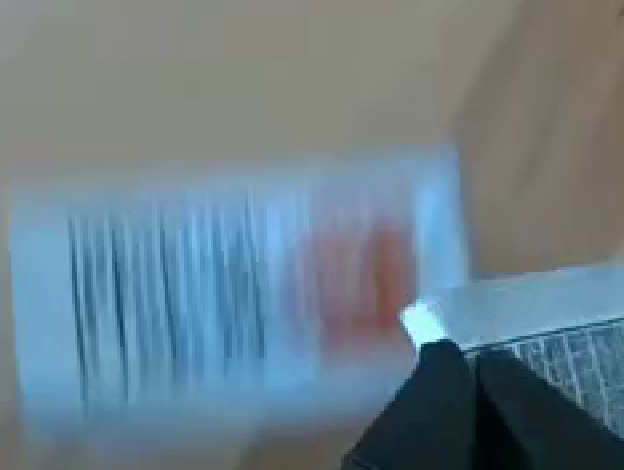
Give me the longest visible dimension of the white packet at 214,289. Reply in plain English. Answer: From one end to the other, the white packet at 214,289 is roughly 0.064 m.
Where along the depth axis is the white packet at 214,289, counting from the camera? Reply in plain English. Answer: In camera coordinates, the white packet at 214,289 has a depth of 0.122 m.
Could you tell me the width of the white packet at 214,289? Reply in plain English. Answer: Measured across, the white packet at 214,289 comes to 0.036 m.
